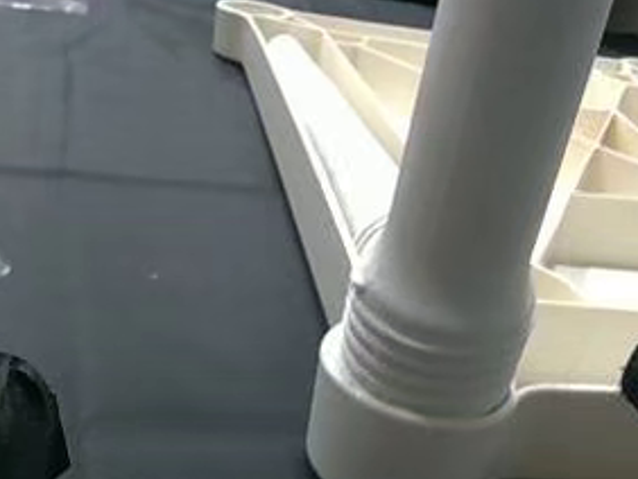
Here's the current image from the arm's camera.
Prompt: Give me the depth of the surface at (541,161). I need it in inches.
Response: 8.7 in

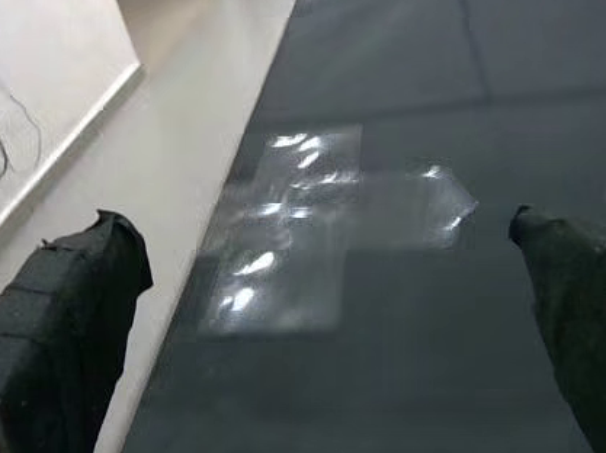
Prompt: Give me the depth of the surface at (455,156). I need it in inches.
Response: 12.3 in

